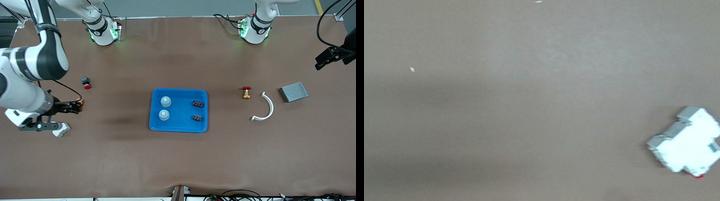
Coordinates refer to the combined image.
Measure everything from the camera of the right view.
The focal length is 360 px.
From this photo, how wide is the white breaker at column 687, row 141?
~82 millimeters.
